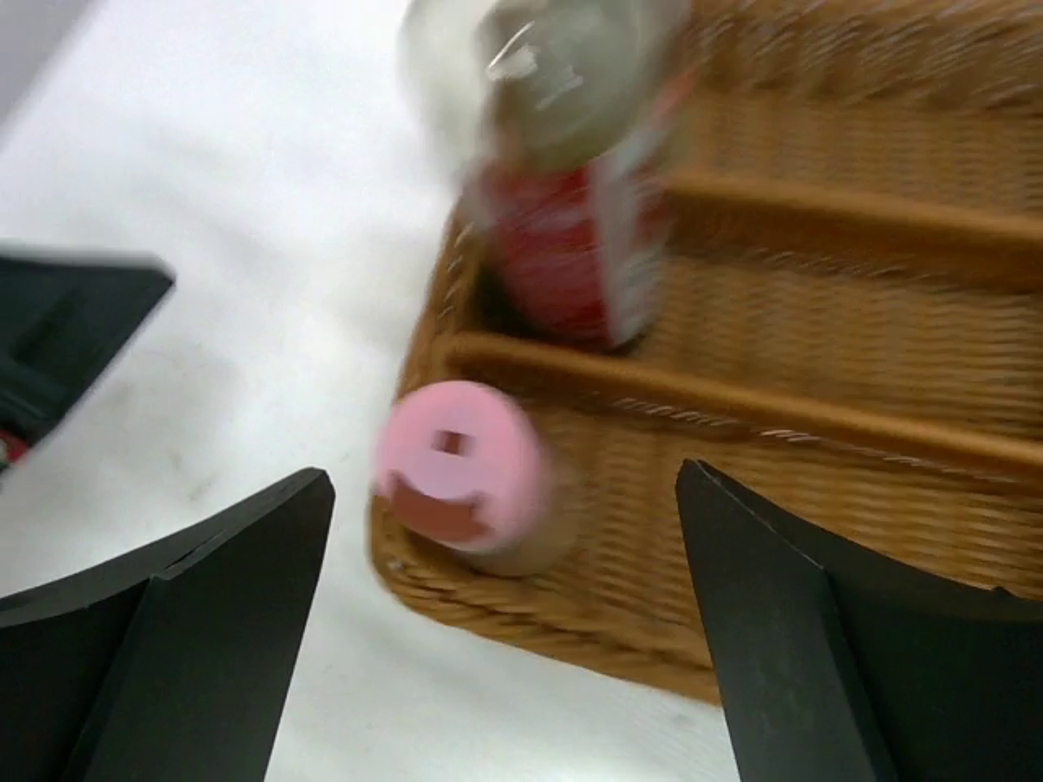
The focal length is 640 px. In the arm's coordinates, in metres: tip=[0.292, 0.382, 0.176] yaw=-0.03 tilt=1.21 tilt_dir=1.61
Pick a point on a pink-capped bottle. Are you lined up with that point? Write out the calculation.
Pink-capped bottle: at (468, 479)
Where the gripper would land, going straight down: (528, 502)
Gap right in the picture ≈ -0.015 m
Gap up in the picture ≈ 0.006 m
Picture right, in the arm's axes = (cos(yaw), sin(yaw)) = (cos(-0.03), sin(-0.03)) = (1.000, -0.030)
Picture up, in the arm's axes = (-sin(yaw), cos(yaw)) = (0.030, 1.000)
Move = gap right × picture right + gap up × picture up = -0.015 × (1.000, -0.030) + 0.006 × (0.030, 1.000) = (-0.015, 0.006) m
Target = tip + move = (0.292, 0.382) + (-0.015, 0.006) = (0.277, 0.388) m
Length of the move = √((-0.015)² + 0.006²) = 0.016 m
Lined up (within 0.02 m)? 0.016 < 0.02, so yes
